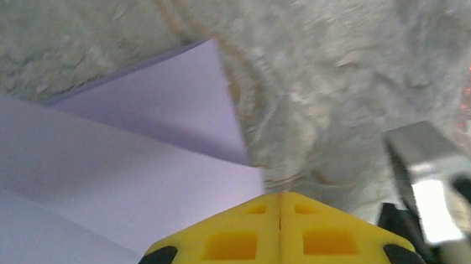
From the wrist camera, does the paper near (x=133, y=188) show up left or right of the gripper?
left
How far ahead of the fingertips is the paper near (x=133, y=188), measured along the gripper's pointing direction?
~0.8 in
